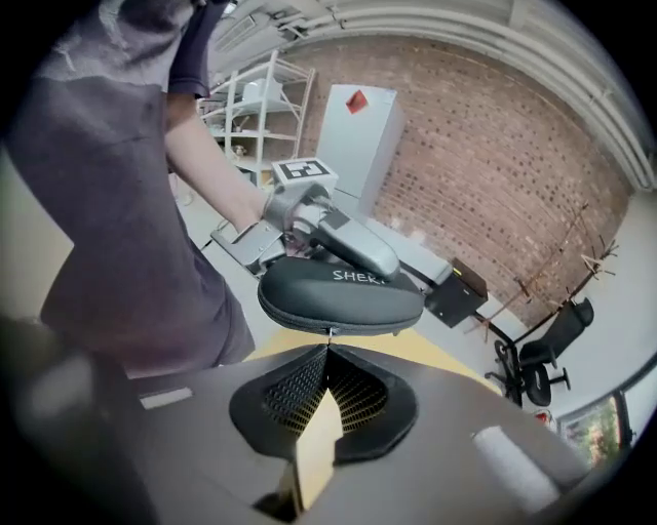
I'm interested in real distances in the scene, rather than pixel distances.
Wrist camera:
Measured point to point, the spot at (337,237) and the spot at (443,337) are 1.66 m apart.
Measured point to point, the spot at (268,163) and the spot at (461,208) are 2.42 m apart.
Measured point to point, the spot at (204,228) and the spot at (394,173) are 2.30 m apart.
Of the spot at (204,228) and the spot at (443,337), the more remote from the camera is the spot at (204,228).
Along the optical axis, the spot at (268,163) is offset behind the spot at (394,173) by 0.45 m.
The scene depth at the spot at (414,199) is 1.42 m.
